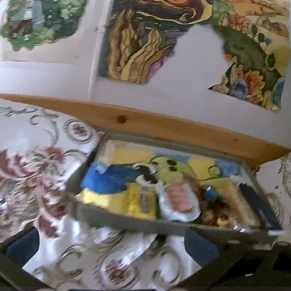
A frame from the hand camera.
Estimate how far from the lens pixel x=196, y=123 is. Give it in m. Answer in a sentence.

The range from the camera to pixel x=196, y=123 is 0.540 metres.

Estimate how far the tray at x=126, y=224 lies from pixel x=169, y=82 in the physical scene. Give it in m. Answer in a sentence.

The straight-line distance between pixel x=169, y=82 and the tray at x=126, y=224 is 0.392 metres.

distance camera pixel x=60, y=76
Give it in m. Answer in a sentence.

The distance from the camera to pixel x=60, y=76 is 0.559 metres.

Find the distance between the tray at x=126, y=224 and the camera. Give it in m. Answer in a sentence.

Seen from the camera, the tray at x=126, y=224 lies at a depth of 0.323 metres.

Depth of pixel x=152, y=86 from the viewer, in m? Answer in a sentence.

The camera's distance to pixel x=152, y=86 comes out to 0.580 metres.

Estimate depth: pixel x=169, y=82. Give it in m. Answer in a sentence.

The estimated depth of pixel x=169, y=82 from the camera is 0.579 metres.

